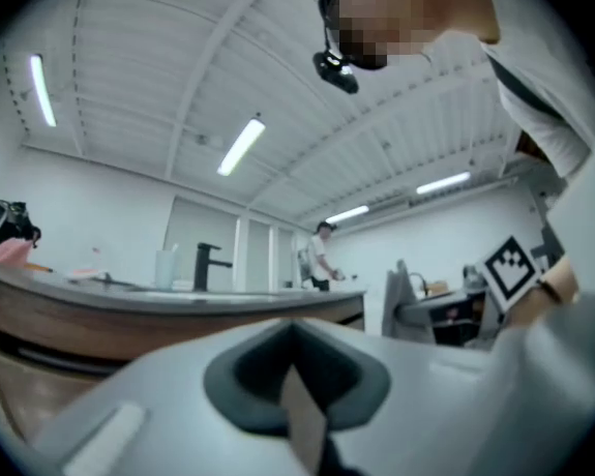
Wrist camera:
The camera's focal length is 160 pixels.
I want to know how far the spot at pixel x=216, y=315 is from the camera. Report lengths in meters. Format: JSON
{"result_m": 0.163}
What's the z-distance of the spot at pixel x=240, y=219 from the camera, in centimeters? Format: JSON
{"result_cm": 361.7}
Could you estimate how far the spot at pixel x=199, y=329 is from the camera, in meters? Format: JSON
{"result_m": 0.143}
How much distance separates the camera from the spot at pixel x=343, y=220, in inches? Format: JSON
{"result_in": 194.1}
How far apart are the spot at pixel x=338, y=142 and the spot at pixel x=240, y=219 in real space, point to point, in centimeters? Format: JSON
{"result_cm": 271.6}
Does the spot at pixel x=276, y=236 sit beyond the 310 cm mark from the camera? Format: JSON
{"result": true}
